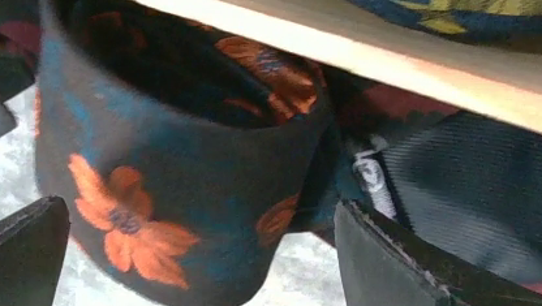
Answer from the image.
please estimate depth for the spot at pixel [262, 162]
Use millimeters. Answer in a sentence.

The spot at pixel [262, 162] is at a depth of 142mm.

Which is farther out, the spot at pixel [12, 266] or the spot at pixel [351, 123]? Answer in a sentence.

Comparing how far the spot at pixel [12, 266] and the spot at pixel [351, 123] are from the camera, the farther is the spot at pixel [351, 123].

The spot at pixel [115, 124] closer than the spot at pixel [60, 182]? Reply YES or NO.

YES

Work out how far the spot at pixel [381, 91] is from the camera's viewpoint. Use millimeters. Answer in a sentence.

Measured from the camera, the spot at pixel [381, 91] is 157mm away.

Please tell me the depth of the spot at pixel [194, 0] as seen from the camera. Use millimeters. Answer in a sentence.

The range from the camera to the spot at pixel [194, 0] is 127mm.

Estimate the real-world distance between the spot at pixel [194, 0] and the spot at pixel [60, 182]. Use millimeters. Answer in a sentence.

Between the spot at pixel [194, 0] and the spot at pixel [60, 182], the distance is 69mm.

